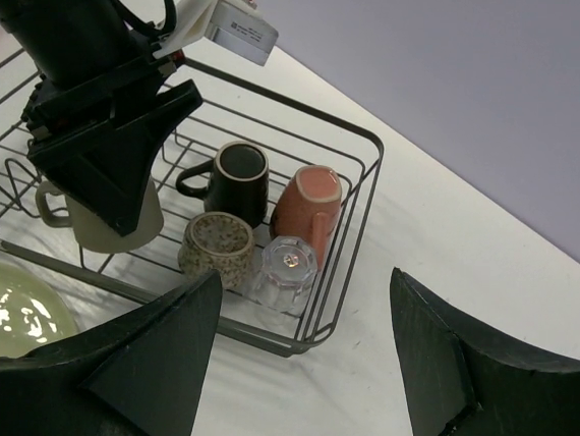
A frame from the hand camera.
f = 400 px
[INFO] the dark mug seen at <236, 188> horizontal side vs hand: left
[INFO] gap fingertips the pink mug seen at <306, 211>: 22.6 cm
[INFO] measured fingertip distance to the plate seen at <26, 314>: 32.9 cm
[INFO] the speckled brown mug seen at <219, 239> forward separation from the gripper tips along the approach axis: 14.8 cm
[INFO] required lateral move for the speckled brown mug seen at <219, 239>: left
